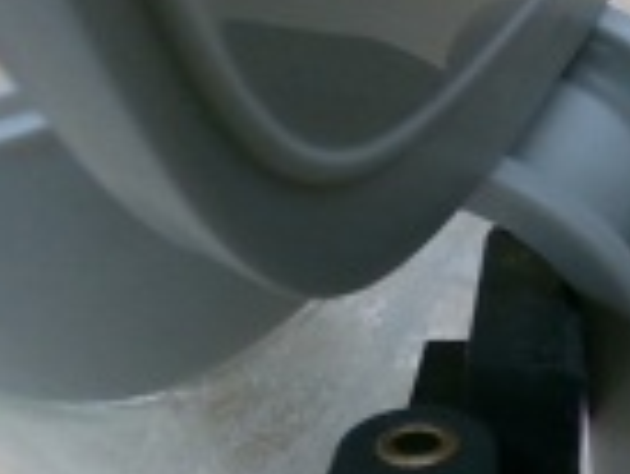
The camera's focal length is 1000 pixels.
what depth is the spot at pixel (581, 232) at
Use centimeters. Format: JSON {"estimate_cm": 8.4}
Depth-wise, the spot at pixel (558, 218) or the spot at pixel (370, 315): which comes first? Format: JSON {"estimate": "spot at pixel (558, 218)"}
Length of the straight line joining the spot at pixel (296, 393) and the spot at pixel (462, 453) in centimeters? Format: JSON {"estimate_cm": 10.4}
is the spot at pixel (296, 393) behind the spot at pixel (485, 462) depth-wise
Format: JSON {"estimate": true}
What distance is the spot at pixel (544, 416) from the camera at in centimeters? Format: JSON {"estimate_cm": 7.4}
